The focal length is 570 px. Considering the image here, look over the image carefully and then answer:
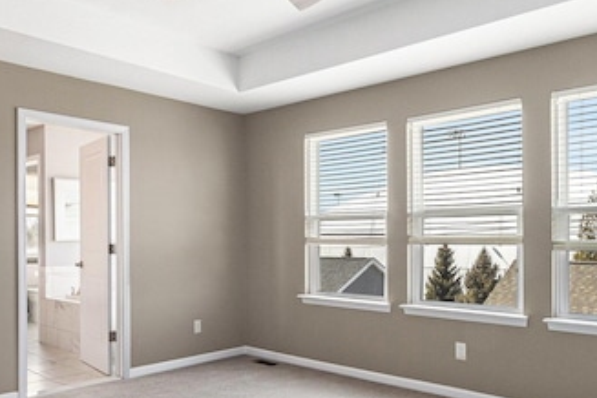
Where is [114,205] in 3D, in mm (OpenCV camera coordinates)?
(-1613, 69, 5002)

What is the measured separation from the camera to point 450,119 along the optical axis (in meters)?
4.51

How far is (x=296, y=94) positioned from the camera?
5210 millimetres

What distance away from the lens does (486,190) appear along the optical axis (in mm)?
4254

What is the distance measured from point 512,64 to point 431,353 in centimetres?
219

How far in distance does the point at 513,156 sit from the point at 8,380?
4.01 m

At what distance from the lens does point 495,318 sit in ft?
13.2

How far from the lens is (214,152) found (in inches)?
225

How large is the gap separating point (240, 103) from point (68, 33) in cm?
188

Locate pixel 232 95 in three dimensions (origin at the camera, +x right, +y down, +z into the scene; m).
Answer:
(-0.59, -0.90, 5.23)

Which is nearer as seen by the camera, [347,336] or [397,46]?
[397,46]

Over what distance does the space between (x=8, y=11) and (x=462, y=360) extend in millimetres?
3861

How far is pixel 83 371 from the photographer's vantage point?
5103mm

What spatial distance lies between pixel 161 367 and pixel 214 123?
2407mm

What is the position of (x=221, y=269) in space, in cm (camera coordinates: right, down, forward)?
(-77, 72, 570)

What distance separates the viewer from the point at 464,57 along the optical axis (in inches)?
166

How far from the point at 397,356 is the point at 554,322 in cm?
132

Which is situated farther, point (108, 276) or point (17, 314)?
point (108, 276)

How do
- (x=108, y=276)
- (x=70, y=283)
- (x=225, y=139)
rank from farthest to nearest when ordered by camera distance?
(x=70, y=283) > (x=225, y=139) > (x=108, y=276)

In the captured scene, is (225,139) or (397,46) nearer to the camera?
(397,46)

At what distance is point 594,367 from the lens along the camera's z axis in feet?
11.7

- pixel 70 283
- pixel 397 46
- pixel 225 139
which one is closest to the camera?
pixel 397 46

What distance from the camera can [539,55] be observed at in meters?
4.01
